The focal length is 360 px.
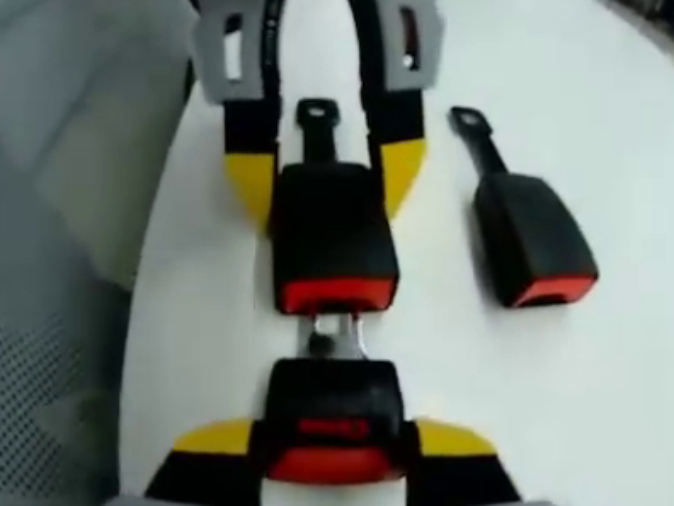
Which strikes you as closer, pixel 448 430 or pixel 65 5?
pixel 448 430

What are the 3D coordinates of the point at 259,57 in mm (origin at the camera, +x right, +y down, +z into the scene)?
(-28, -72, 117)

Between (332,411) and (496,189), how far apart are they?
5.28 inches

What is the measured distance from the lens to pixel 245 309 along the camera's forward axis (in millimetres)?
156

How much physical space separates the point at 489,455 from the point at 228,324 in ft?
0.384

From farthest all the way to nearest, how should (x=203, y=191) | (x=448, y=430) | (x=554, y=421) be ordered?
(x=203, y=191) → (x=554, y=421) → (x=448, y=430)

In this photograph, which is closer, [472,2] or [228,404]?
[228,404]

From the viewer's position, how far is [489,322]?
0.519 ft

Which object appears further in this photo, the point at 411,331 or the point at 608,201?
the point at 608,201

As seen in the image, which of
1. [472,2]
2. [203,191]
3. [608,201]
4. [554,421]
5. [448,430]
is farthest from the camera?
[472,2]

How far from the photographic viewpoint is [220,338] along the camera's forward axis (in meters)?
0.148

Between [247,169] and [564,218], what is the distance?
15.5 cm

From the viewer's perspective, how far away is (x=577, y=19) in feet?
1.719

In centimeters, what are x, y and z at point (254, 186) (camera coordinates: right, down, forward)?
(-3.5, -2.9, 15.0)

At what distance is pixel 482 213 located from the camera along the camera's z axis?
18.0 cm

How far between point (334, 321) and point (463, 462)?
83 mm

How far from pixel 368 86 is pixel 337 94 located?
11.9 centimetres

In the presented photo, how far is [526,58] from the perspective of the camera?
0.326 meters

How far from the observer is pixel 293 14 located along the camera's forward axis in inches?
13.28

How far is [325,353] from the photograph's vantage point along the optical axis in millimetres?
135

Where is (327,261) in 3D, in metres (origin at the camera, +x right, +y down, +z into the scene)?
(-0.003, 0.003, 0.135)

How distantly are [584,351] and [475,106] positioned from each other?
195mm

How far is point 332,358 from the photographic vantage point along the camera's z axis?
0.130 metres
